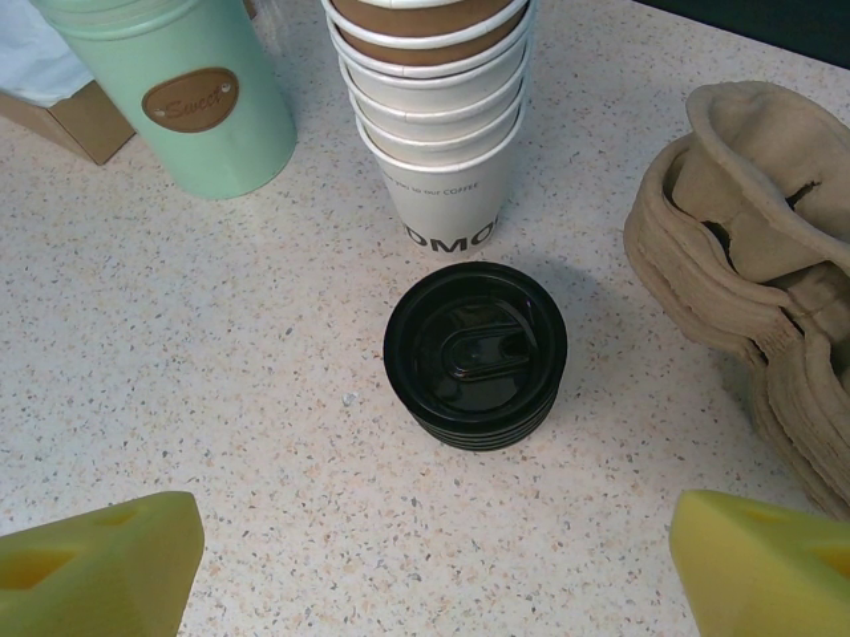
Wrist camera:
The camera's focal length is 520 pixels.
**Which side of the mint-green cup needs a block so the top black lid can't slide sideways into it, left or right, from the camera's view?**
Right.

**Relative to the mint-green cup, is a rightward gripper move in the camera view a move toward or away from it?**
Away from.

